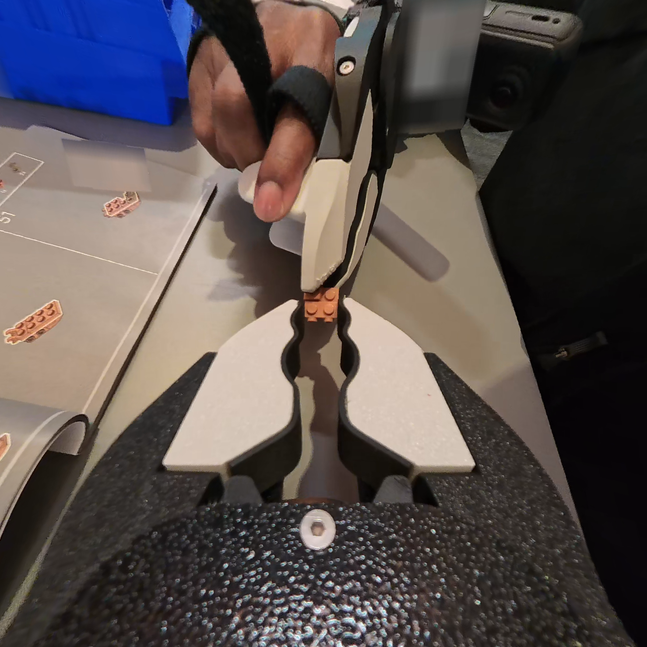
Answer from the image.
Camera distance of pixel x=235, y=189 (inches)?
Approximately 9.3 inches
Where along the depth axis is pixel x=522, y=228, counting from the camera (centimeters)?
Approximately 25.4 centimeters
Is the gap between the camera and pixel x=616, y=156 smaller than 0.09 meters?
No
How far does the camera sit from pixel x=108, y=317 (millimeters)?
Approximately 166 millimeters
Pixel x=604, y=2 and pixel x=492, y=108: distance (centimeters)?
Approximately 13.0 centimeters
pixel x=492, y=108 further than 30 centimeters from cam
No
